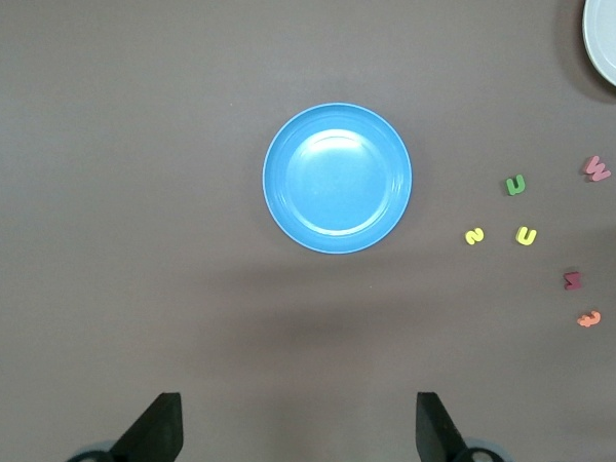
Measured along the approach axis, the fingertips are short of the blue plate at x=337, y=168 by 0.39 metres.
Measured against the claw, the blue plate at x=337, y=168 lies right.
